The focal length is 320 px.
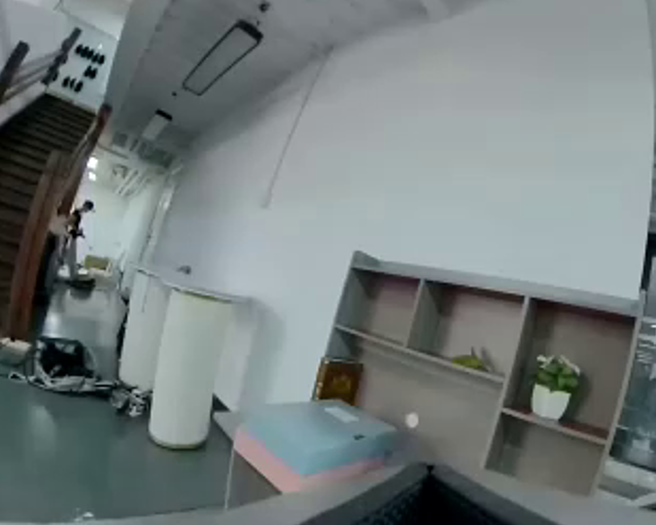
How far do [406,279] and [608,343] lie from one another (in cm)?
62.6

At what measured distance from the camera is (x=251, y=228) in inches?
84.23

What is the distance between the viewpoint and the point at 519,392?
0.670m

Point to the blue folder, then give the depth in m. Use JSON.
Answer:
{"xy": [323, 430], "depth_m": 0.693}

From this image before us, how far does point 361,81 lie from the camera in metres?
1.727

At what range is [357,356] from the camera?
3.742 feet

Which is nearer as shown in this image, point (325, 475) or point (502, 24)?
point (325, 475)

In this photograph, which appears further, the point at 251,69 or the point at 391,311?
the point at 251,69

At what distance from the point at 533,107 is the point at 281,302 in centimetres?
138.5

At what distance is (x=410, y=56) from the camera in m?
1.488

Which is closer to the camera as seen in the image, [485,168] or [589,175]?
[589,175]

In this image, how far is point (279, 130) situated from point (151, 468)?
2.117m

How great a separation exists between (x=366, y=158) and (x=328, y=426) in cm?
115.9

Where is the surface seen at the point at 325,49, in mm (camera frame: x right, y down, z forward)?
(-85, -1554, 2238)

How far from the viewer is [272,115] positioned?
2508 millimetres

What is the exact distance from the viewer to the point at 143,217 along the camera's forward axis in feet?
16.470

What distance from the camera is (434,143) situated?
1.186 metres

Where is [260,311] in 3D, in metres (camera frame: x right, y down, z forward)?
(-0.375, 0.259, 1.784)
